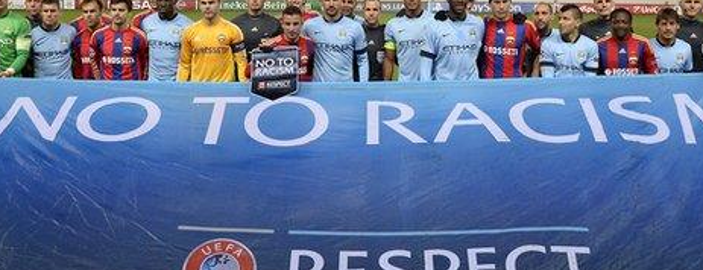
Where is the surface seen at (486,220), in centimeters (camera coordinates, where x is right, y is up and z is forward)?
(65, -41, 404)

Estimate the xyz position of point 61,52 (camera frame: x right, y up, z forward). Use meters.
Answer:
(-2.34, 0.67, 6.82)

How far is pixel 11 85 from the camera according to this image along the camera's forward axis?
183 inches

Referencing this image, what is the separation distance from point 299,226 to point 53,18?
3.76m

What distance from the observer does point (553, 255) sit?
391cm

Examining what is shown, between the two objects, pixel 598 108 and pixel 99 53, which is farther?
pixel 99 53

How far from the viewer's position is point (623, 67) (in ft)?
20.9

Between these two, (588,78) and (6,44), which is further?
(6,44)

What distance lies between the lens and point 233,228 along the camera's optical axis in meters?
4.02

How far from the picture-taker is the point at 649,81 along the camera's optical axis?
4.58m

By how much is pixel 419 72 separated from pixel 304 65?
3.37 ft

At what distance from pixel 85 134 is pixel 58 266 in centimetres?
76

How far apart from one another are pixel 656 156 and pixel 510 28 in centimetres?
277

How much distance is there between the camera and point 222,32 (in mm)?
6490

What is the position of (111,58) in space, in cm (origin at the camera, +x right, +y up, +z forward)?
(-193, 62, 680)

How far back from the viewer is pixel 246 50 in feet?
23.2

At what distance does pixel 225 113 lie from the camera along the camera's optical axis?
177 inches

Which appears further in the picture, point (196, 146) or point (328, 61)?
point (328, 61)

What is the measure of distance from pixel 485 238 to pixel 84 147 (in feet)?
6.79

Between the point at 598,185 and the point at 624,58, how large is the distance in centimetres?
254

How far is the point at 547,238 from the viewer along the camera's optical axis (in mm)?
3958
